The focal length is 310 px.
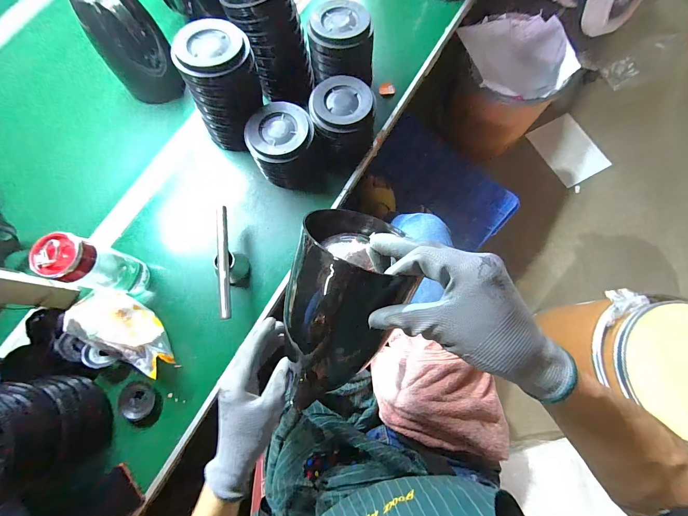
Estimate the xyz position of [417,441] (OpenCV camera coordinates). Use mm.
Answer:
(111, 279, 469)

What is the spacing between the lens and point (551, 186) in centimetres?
140.1

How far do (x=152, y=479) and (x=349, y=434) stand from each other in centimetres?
34.5

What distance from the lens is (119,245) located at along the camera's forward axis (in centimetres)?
58.1

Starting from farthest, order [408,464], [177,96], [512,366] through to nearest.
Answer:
[177,96], [408,464], [512,366]

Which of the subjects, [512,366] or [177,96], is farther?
[177,96]

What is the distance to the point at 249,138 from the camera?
0.553m

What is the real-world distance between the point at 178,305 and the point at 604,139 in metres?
2.053

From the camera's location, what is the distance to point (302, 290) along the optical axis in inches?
12.07

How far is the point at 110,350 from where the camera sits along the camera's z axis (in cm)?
50.6

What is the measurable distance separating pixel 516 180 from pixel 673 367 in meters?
0.902

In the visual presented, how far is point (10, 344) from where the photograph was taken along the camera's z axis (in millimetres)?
549

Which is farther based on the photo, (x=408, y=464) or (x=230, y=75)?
(x=230, y=75)

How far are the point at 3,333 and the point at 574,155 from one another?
1940 mm

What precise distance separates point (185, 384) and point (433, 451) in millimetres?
424

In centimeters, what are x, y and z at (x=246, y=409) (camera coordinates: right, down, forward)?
(-10.9, 16.9, 34.4)

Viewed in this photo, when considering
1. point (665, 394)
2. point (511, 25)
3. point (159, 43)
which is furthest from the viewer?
point (511, 25)

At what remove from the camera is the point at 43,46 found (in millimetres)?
755

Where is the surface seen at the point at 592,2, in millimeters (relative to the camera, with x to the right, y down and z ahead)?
(853, -875, 1059)

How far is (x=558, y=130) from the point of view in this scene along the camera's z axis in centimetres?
137.9

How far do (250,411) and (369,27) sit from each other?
2.143ft

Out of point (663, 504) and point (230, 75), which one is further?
point (230, 75)

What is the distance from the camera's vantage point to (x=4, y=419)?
1.162 ft
